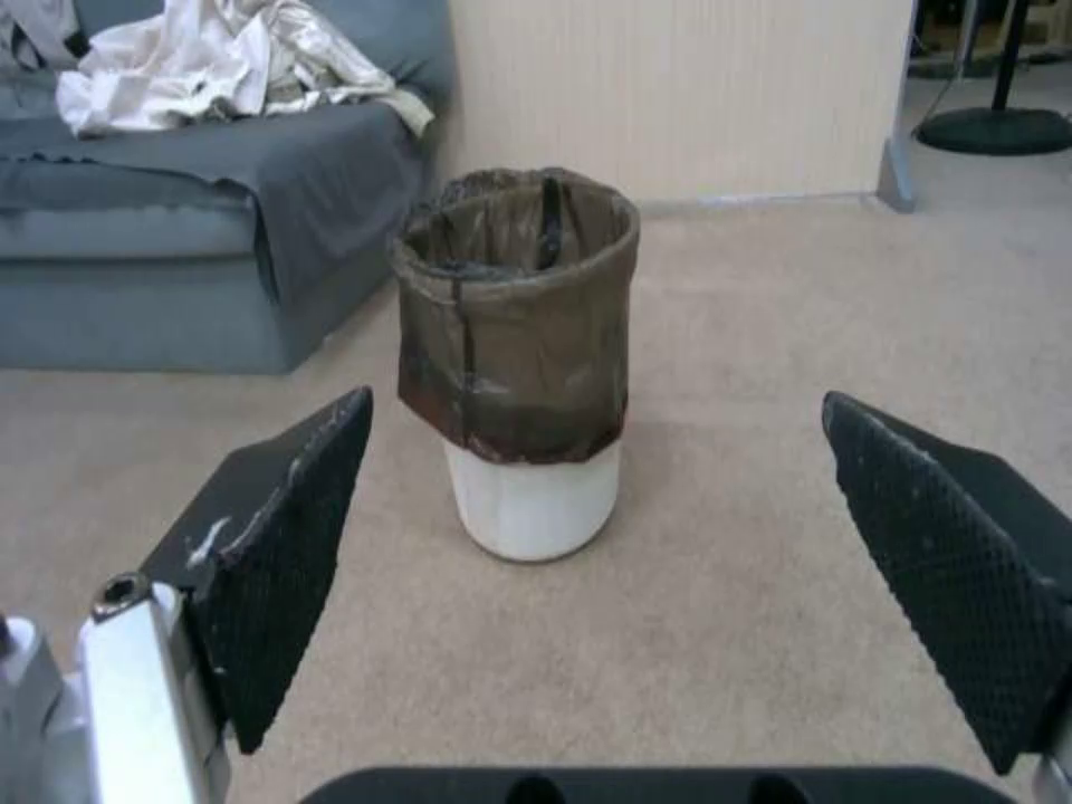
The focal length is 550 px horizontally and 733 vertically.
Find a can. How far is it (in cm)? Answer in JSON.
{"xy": [517, 360], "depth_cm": 47.1}
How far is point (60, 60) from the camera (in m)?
1.39
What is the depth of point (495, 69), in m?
1.42
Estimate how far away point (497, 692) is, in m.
0.47
